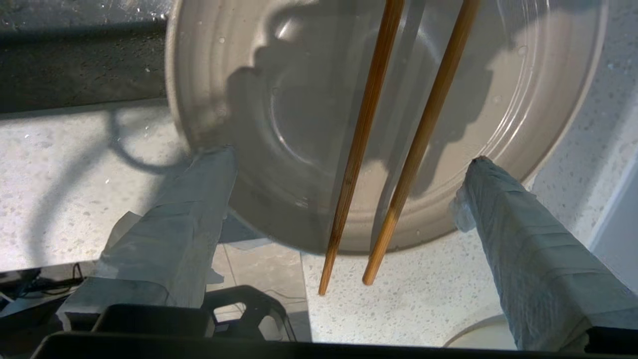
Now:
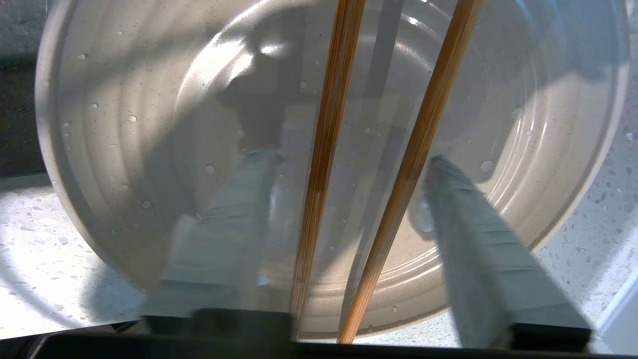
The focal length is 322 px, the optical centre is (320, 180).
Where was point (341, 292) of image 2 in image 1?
[371, 219]
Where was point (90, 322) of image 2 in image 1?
hidden
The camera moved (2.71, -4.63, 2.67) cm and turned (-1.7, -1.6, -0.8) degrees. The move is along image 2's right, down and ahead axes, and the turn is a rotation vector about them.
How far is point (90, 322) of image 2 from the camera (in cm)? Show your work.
Match in image 1: hidden, so can't triangulate
Depth ≈ 17.7 cm
